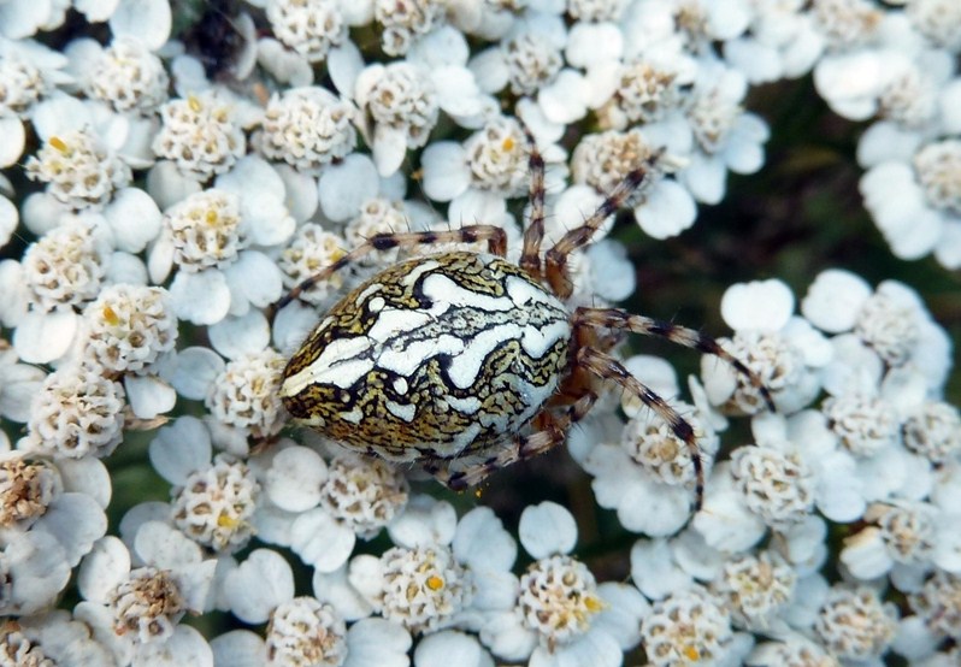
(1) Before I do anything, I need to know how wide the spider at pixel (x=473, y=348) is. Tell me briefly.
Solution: Somewhere near 0.6 inches.
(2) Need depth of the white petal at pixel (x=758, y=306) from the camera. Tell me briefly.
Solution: Roughly 2.7 inches.
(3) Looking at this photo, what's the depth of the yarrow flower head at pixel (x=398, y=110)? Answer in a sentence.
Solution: It's 2.5 inches away.
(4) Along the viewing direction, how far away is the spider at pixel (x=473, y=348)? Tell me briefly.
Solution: Around 2.4 inches.
